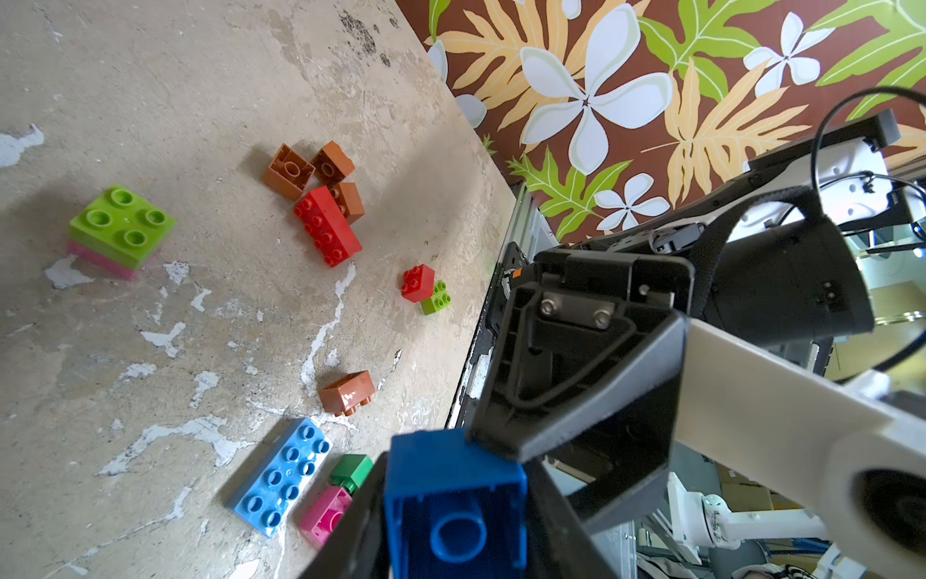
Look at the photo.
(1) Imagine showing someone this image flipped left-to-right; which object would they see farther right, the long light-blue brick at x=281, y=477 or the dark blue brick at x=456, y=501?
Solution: the long light-blue brick
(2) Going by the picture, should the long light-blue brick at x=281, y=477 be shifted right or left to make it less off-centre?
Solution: right
